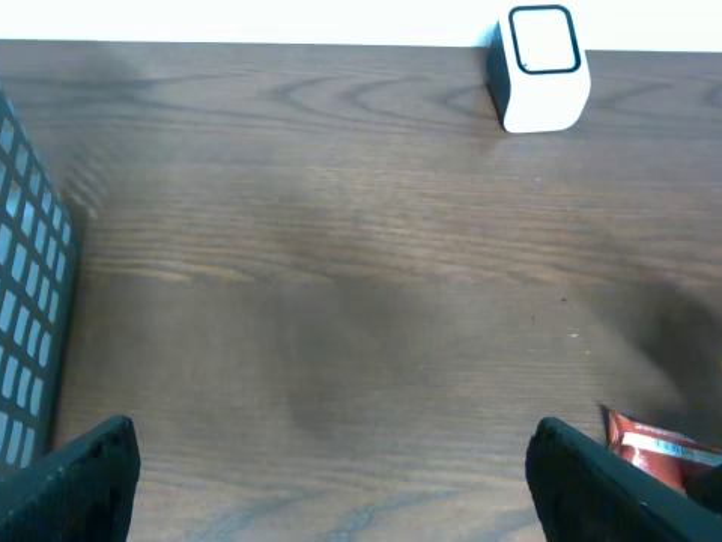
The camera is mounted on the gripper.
Which object lies further away from the lens, the point at (54, 48) or the point at (683, 244)? -> The point at (54, 48).
Give me the direct distance from the point at (597, 155) to the point at (486, 264). -> About 20 cm.
For this image, determine the depth of the point at (486, 264). -> About 48 cm.
Camera-to-point at (184, 509) range? -> About 36 cm.
Depth of the point at (617, 411) from the viewer? -> About 42 cm.
What is the distance between the camera and the point at (597, 155)? -> About 56 cm.
Let me know the depth of the point at (643, 79). -> About 63 cm.
